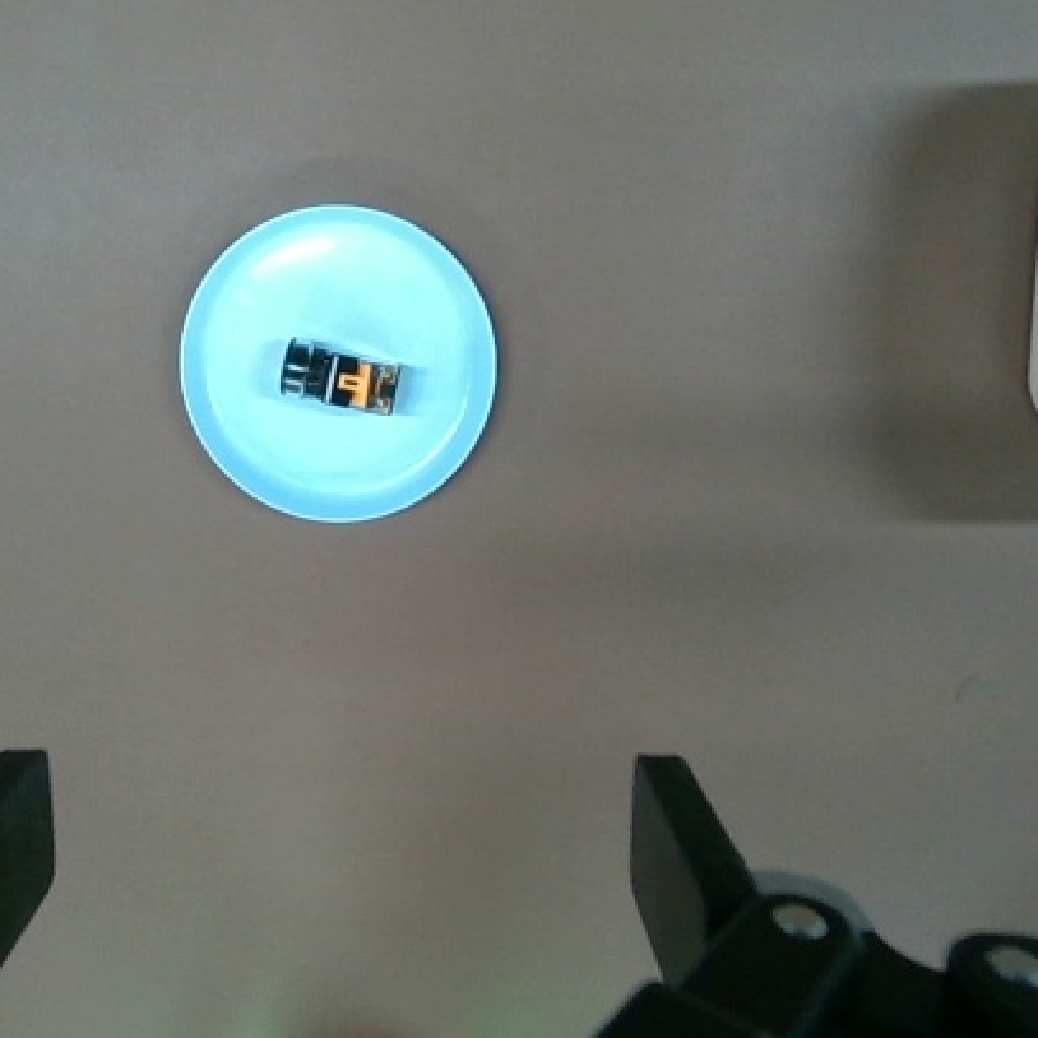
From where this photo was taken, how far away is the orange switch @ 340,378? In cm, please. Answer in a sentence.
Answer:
The distance from the camera to the orange switch @ 340,378 is 56.1 cm.
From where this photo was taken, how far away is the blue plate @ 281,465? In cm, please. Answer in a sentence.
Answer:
The distance from the camera to the blue plate @ 281,465 is 60.6 cm.
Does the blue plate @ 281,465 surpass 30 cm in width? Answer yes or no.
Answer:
No
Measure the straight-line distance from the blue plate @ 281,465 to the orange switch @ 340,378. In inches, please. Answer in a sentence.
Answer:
The real-world distance between the blue plate @ 281,465 and the orange switch @ 340,378 is approximately 3.0 in.
